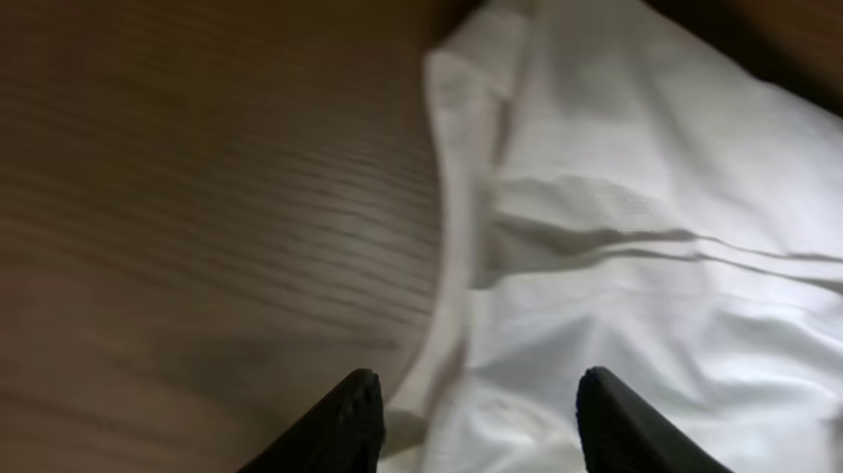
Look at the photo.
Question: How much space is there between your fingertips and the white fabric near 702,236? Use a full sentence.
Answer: Measured at the fingertips, my distance to the white fabric near 702,236 is 13.0 centimetres.

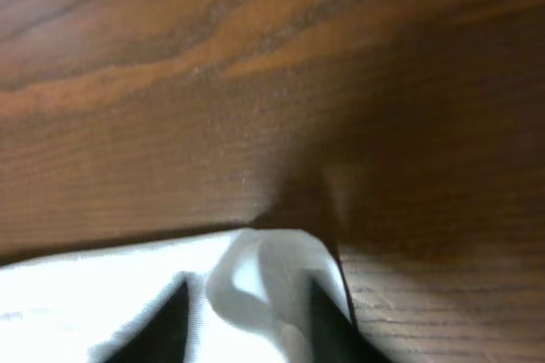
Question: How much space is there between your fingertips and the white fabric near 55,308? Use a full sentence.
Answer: Measured at the fingertips, my distance to the white fabric near 55,308 is 13.6 centimetres.

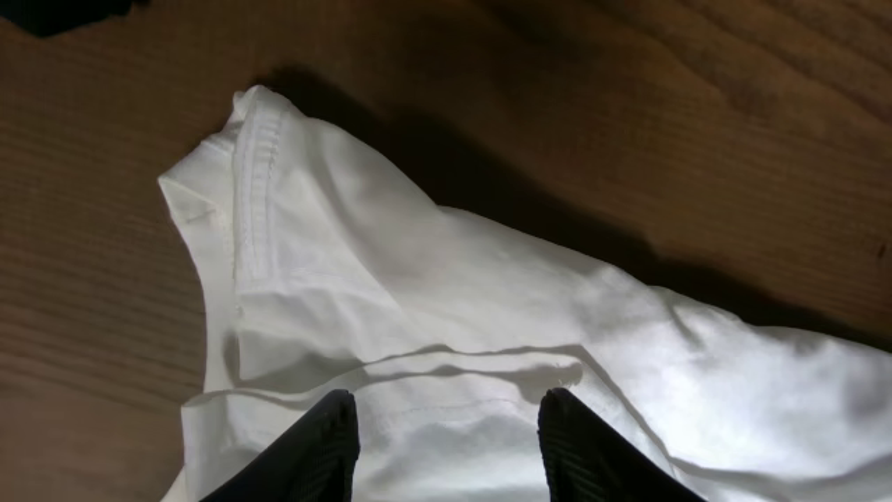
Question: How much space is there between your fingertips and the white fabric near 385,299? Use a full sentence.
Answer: Measured at the fingertips, my distance to the white fabric near 385,299 is 7.8 centimetres.

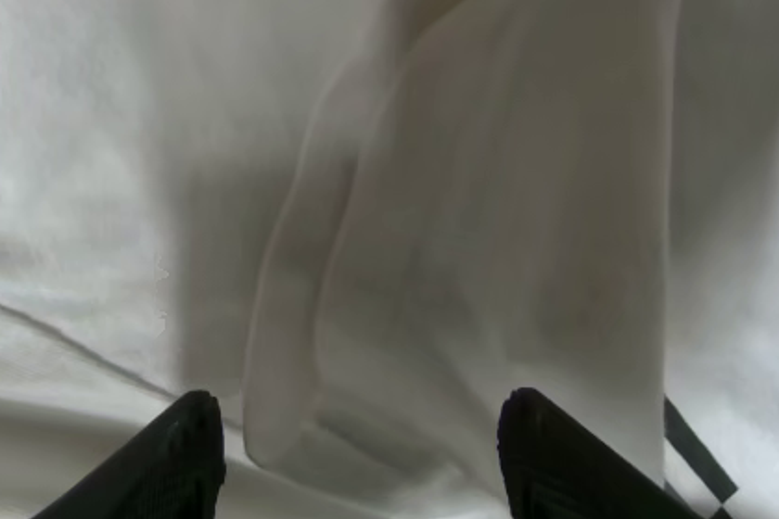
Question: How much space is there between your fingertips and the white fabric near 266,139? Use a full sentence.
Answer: Measured at the fingertips, my distance to the white fabric near 266,139 is 4.7 centimetres.

